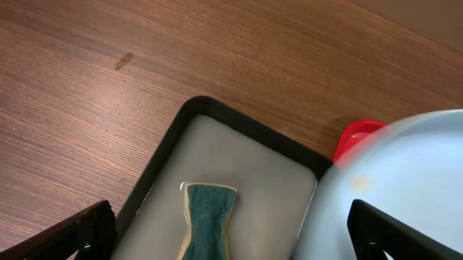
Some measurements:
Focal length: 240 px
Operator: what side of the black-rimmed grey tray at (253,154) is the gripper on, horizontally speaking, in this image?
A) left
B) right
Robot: A)
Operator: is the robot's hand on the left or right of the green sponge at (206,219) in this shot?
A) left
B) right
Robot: B)
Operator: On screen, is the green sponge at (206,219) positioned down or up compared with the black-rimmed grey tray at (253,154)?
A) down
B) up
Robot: A)
